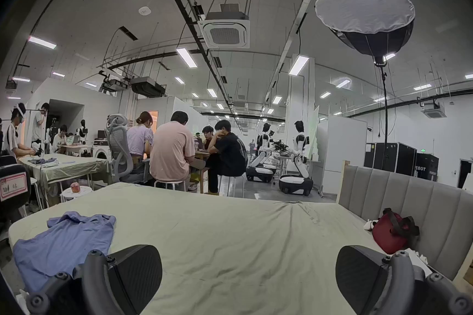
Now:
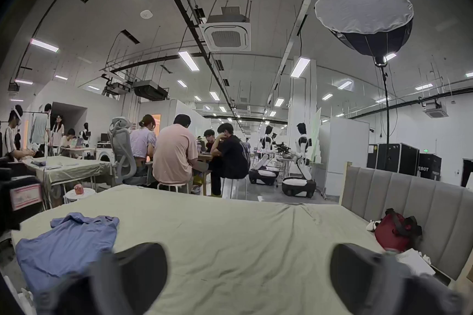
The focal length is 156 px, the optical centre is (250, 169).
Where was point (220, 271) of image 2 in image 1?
[218, 270]
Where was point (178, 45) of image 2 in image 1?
[176, 41]
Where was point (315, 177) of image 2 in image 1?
[312, 175]
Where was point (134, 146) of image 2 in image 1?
[131, 143]
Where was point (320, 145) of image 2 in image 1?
[318, 143]
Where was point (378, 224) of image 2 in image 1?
[375, 223]
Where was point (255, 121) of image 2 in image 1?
[253, 118]
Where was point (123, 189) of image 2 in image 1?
[120, 187]
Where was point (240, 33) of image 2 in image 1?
[239, 31]
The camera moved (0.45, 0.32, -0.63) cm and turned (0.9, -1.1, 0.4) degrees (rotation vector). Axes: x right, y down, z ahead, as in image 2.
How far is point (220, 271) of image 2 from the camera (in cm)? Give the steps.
Same point in image 1: (218, 270)
Lens distortion: too large to triangulate
Depth by eye: about 42.2 cm
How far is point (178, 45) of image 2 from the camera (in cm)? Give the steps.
Same point in image 1: (176, 41)
Lens distortion: too large to triangulate
Depth by eye: about 405.7 cm
